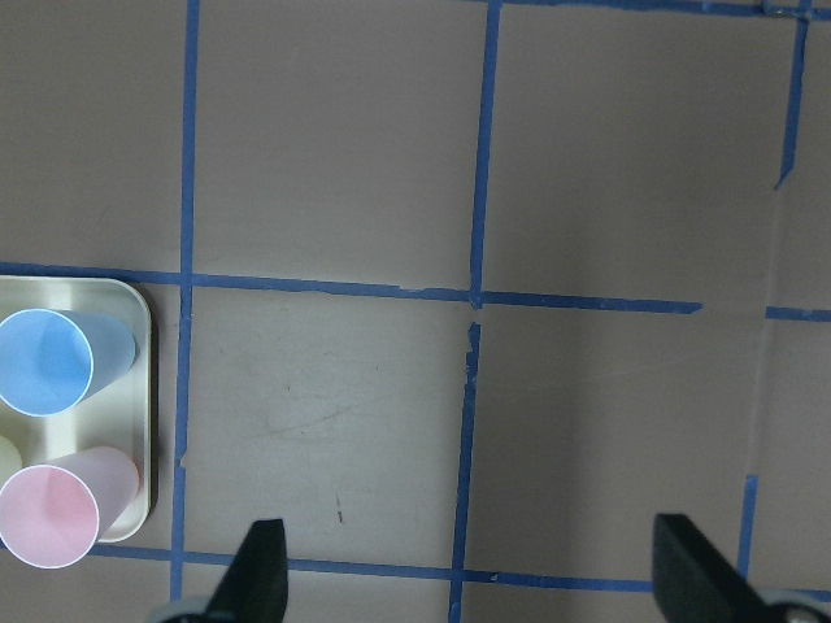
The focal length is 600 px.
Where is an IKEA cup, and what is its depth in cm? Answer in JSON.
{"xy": [61, 357], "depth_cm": 48.3}
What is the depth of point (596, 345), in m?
0.494
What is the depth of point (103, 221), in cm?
49.4
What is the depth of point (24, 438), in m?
0.508
